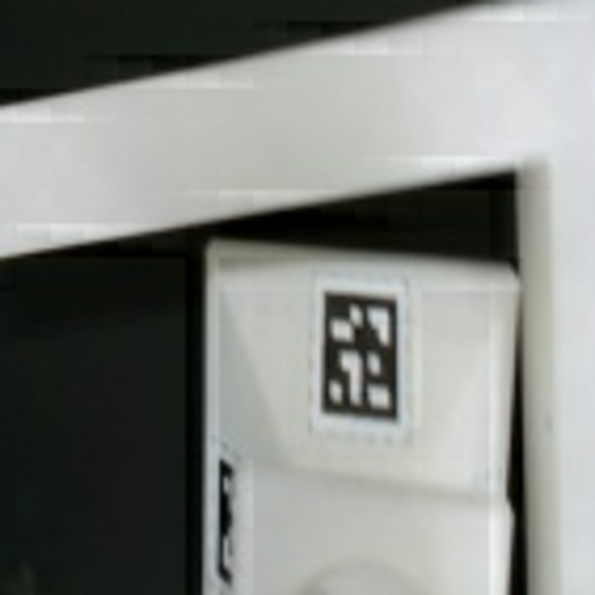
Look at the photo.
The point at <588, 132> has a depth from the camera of 158 mm.
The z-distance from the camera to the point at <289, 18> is 181 mm.
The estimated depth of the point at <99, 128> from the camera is 156 mm.
